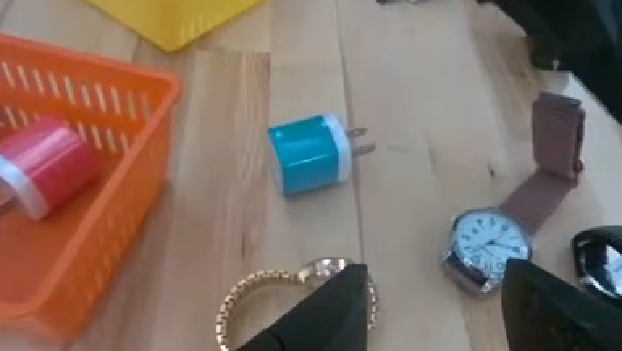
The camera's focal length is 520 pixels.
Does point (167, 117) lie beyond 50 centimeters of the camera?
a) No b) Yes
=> a)
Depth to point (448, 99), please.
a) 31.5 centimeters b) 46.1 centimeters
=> a)
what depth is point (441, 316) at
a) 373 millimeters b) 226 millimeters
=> b)
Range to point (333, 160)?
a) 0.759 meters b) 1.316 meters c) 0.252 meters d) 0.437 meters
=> c)
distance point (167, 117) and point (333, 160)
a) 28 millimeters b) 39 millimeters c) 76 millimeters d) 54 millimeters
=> c)
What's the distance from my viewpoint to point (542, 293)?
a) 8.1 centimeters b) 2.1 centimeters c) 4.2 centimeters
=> a)
